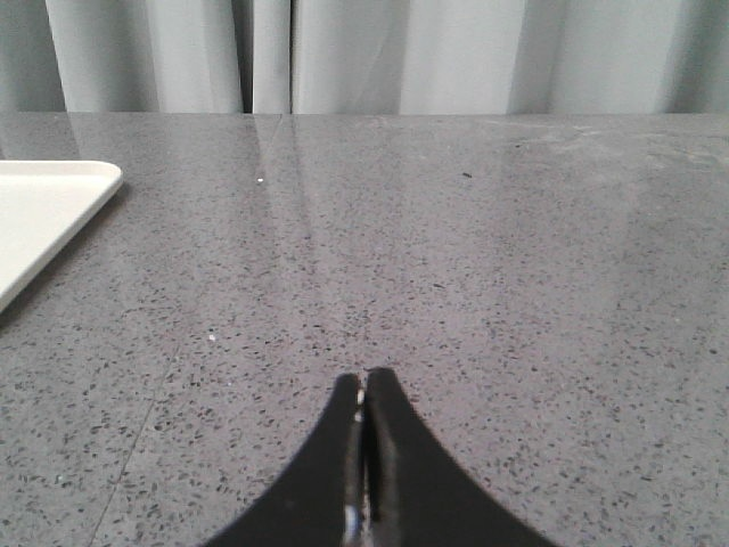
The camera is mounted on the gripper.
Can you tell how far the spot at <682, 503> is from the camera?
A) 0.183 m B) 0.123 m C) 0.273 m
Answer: A) 0.183 m
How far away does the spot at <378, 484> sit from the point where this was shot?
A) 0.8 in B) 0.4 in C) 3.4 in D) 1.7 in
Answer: C) 3.4 in
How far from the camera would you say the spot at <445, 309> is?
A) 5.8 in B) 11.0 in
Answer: B) 11.0 in
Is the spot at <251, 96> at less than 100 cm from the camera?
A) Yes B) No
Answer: A) Yes
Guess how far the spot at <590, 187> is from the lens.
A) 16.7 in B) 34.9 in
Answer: A) 16.7 in
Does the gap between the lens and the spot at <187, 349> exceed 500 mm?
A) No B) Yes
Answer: A) No
